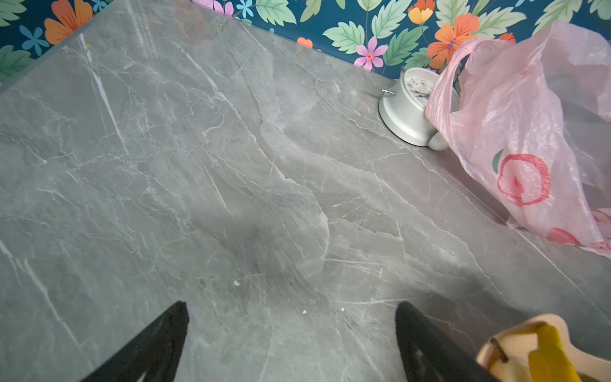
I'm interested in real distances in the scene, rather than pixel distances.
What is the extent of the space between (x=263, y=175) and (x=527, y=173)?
0.993 feet

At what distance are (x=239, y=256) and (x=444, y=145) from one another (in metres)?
0.324

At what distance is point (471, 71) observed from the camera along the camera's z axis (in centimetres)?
32.7

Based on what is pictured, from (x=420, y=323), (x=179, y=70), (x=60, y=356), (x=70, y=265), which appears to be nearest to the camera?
(x=420, y=323)

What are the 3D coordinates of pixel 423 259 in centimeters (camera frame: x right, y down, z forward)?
(15.7, 7.6, 25.9)

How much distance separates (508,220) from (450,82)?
21.5cm

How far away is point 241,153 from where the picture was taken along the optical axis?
26.6cm

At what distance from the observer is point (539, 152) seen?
232mm

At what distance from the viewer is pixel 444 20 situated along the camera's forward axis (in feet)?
1.196

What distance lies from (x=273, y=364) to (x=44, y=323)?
0.178 m

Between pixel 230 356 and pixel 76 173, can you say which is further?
pixel 76 173

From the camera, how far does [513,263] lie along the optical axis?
0.948 ft

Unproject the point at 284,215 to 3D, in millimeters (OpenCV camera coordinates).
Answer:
(-11, 25, 243)

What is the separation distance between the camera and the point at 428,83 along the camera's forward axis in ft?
1.173

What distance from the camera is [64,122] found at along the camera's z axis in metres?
0.233

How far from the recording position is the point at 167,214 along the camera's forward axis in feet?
0.708

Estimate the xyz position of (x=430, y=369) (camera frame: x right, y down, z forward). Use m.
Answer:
(0.046, 0.055, 0.071)

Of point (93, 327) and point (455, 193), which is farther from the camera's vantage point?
point (455, 193)

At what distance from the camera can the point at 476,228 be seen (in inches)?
11.88

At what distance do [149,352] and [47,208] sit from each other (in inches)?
8.67

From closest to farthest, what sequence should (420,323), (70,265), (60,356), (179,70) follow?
(420,323), (60,356), (70,265), (179,70)

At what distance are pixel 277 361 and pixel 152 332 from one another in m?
0.148

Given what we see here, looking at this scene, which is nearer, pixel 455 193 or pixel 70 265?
pixel 70 265
